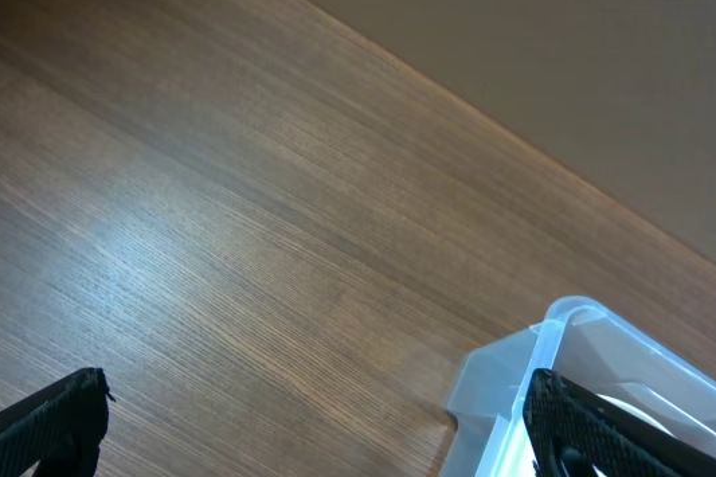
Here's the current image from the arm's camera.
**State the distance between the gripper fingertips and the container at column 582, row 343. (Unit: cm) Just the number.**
28.3

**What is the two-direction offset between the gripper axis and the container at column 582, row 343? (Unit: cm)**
18.5 right, 13.0 down

